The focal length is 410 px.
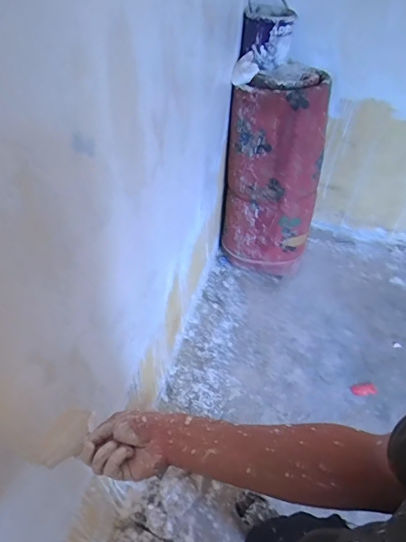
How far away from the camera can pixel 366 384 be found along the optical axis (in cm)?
155.9

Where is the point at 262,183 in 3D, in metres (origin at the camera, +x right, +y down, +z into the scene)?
(0.239, -0.353, 1.654)

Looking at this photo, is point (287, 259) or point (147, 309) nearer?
point (147, 309)

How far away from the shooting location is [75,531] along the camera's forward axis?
0.983 m

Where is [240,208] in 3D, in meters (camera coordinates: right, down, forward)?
(0.162, -0.272, 1.781)

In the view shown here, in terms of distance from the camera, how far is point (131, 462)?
0.502 m

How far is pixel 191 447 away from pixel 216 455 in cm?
3.1

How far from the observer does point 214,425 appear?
1.624 feet

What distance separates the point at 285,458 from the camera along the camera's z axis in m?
0.455

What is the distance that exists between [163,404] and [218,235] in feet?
2.645

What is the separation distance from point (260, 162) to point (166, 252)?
622 mm

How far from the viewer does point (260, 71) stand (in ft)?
4.955

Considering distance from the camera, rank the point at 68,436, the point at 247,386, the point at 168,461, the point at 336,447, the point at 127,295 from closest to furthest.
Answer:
the point at 336,447 < the point at 168,461 < the point at 68,436 < the point at 127,295 < the point at 247,386

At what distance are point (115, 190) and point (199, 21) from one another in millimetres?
545

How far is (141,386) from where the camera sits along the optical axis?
1261mm

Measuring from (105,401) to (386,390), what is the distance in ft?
3.505

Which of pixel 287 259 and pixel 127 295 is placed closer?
pixel 127 295

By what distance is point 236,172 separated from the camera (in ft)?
5.549

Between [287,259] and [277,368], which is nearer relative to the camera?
[277,368]

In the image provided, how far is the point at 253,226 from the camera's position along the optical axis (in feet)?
5.925

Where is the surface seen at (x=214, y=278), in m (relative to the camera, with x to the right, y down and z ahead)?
(0.054, 0.035, 1.963)

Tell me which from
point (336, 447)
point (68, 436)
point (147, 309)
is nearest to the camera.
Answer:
point (336, 447)

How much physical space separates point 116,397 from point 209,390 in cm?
59.3
